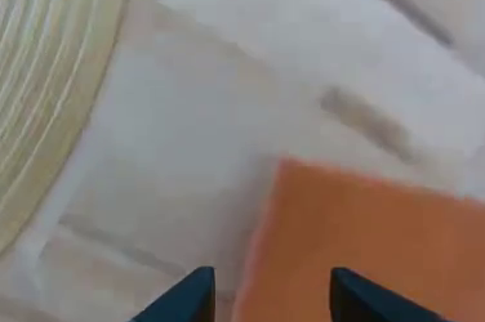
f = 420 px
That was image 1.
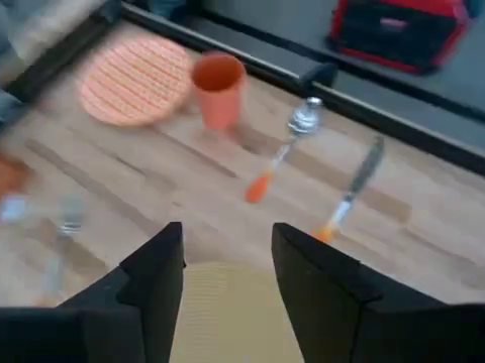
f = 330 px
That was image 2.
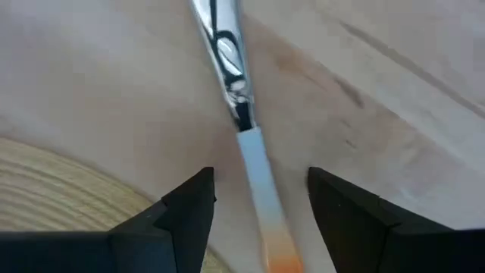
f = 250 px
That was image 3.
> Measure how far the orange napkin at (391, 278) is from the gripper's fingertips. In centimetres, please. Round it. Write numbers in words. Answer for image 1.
Seven centimetres
